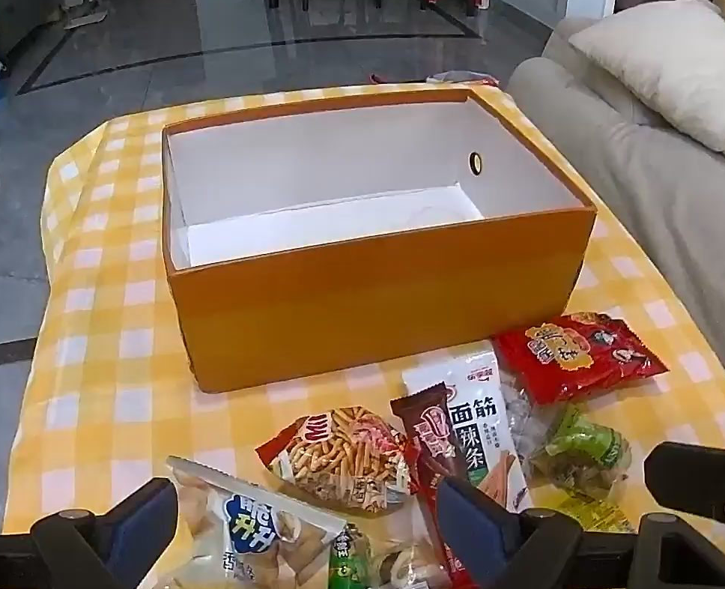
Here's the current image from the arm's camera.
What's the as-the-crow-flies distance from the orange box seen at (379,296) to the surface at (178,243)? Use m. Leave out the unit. 0.153
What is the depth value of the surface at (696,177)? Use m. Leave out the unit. 0.687
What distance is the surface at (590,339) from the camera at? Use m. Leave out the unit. 0.400
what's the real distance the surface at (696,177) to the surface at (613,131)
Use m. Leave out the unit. 0.169
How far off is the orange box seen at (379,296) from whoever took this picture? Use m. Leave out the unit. 0.365
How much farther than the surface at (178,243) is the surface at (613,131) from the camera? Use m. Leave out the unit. 0.416
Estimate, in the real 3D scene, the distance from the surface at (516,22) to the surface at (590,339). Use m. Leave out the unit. 2.691
